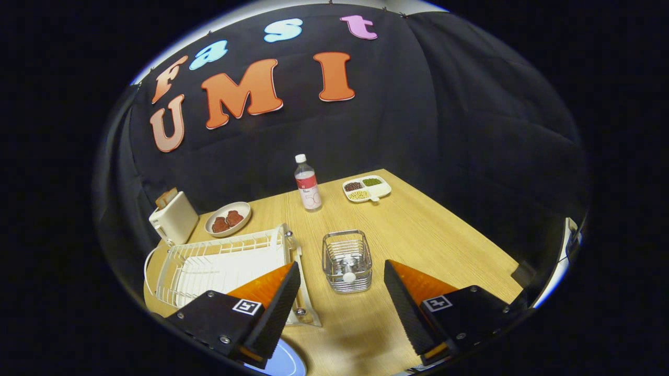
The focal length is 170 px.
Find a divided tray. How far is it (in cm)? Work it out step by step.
Position in the image: (367, 188)
Edge pixels: (345, 194), (389, 185)
Size in pixels = √((389 − 345)² + (194 − 185)²) = 45 px
Physical size ≈ 14.6 cm
Depth = focal length × physical size / size in pixels = 170 × 14.6 / 45 = 55.2 cm
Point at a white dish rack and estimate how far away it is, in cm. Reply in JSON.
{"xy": [219, 264], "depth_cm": 32.0}
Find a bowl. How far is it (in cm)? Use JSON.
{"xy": [228, 219], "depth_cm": 48.5}
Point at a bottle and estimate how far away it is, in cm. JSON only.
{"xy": [307, 184], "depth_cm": 44.9}
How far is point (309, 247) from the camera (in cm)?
36.4
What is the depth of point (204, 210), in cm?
66.0
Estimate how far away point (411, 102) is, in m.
0.624
